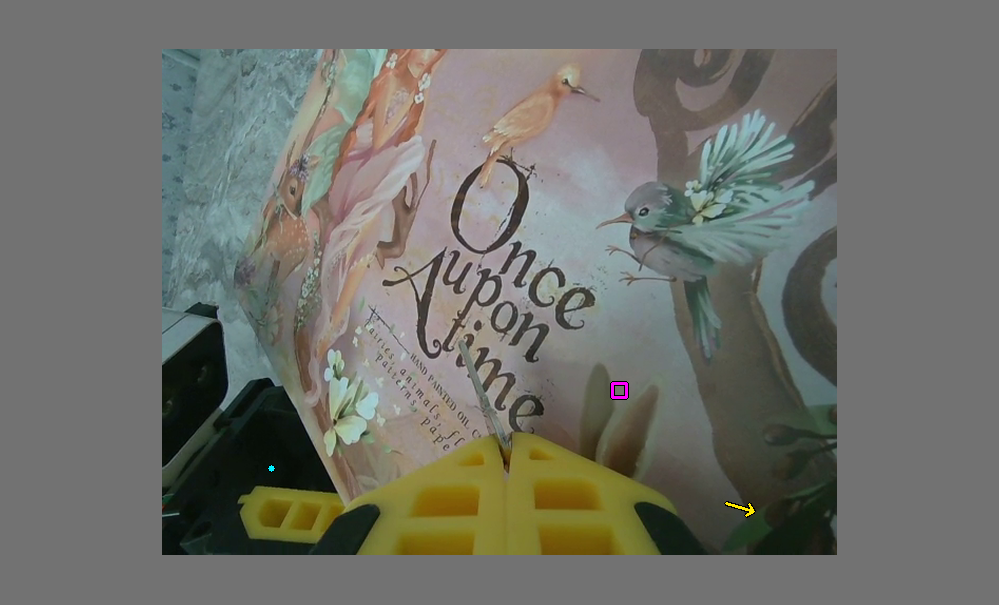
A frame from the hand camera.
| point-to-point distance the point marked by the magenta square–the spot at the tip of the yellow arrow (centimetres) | 3.0 |
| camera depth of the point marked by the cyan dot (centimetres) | 18.6 |
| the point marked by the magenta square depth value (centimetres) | 8.7 |
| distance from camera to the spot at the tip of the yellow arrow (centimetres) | 7.1 |
